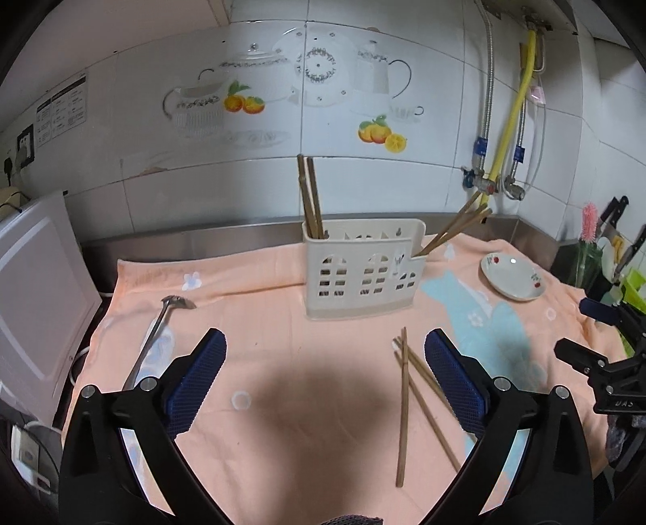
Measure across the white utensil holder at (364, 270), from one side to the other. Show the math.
Actual span: about 15.3 cm
Edges: (363, 219), (367, 315)
Apparent span = sqrt((367 - 363)^2 + (315 - 219)^2) = 96 px
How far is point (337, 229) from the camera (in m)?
0.374
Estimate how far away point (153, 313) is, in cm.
32.8
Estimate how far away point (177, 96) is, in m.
0.278
